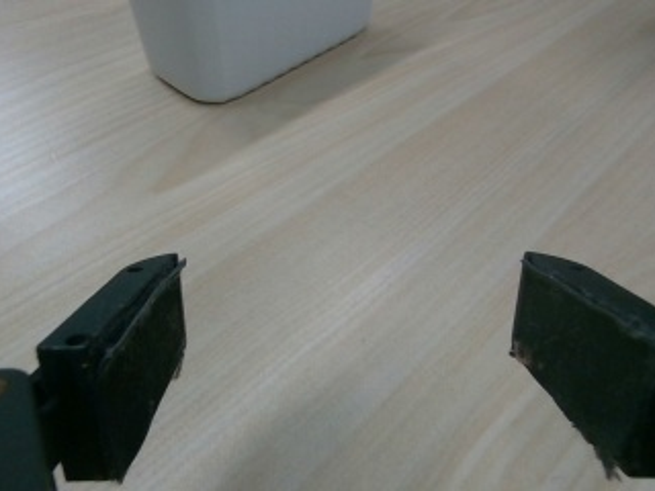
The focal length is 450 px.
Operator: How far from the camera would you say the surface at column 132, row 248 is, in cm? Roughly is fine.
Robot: 18
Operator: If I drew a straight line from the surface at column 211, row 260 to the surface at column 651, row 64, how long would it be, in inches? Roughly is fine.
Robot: 12
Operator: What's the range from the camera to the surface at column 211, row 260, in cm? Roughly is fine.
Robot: 18
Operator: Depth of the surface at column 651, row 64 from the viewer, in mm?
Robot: 296
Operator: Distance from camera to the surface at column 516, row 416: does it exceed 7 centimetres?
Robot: Yes.
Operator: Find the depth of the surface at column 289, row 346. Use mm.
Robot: 156
